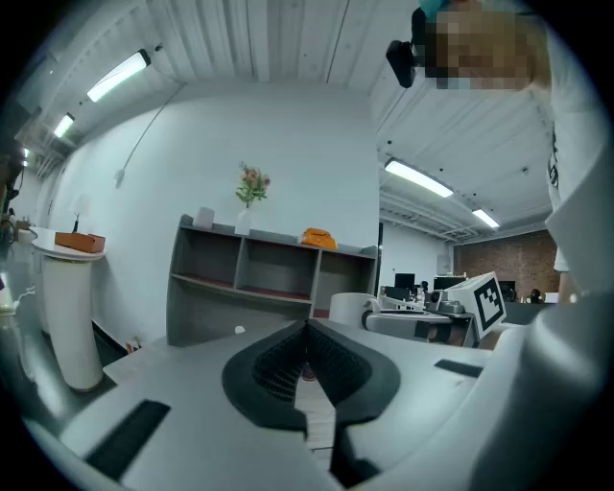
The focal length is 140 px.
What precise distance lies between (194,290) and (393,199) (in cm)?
326.4

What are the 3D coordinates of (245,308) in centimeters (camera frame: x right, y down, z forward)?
(-29.5, 29.3, 62.2)

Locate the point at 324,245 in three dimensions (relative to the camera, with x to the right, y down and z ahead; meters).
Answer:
(0.070, -0.005, 0.585)

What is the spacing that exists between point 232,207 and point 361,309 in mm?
738

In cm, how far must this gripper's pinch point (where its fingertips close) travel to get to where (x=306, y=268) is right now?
57.8

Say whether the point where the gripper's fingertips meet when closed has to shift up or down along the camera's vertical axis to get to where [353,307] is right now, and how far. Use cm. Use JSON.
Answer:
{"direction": "down", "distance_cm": 3.1}

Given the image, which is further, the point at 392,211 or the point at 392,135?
the point at 392,211

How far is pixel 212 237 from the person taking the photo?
646mm

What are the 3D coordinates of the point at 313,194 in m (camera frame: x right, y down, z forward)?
(0.030, -0.276, 0.739)

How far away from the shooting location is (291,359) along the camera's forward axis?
3.40 inches

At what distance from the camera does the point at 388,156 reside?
1747 mm

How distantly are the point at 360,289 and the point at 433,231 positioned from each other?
4265 mm

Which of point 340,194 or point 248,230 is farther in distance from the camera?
point 340,194

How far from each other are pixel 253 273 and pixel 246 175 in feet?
1.437

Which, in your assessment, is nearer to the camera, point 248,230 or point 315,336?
point 315,336

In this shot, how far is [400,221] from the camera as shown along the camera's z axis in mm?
3200

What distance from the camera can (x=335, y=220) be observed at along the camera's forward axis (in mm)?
733

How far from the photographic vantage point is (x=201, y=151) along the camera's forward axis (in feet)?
2.332

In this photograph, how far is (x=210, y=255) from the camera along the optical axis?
63.9 cm

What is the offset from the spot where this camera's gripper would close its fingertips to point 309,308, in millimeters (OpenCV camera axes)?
(0, 215, 488)

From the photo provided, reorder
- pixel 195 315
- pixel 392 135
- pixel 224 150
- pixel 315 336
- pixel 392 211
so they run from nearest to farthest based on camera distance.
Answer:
pixel 315 336 → pixel 195 315 → pixel 224 150 → pixel 392 135 → pixel 392 211

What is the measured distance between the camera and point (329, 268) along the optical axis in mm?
692

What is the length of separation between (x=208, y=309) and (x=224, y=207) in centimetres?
52.0

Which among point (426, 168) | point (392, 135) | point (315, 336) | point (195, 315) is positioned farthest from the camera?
point (426, 168)

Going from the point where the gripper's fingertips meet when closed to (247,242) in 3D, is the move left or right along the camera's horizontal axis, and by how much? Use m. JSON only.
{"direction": "left", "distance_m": 0.263}

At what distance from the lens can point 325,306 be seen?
2.186 ft

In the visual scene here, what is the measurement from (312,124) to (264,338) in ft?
3.784
